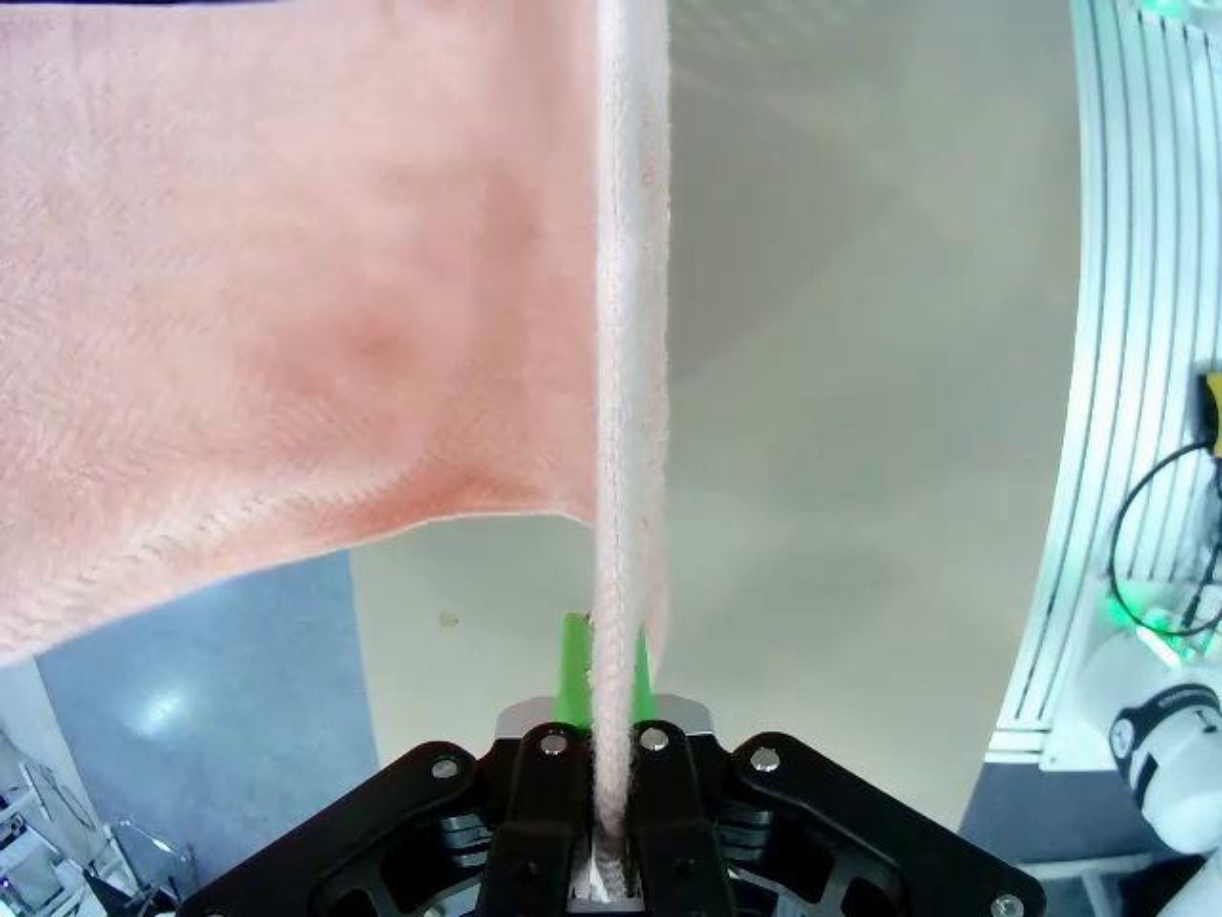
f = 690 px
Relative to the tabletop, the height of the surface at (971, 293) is 0.000m.
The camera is 0.504m above the tabletop.
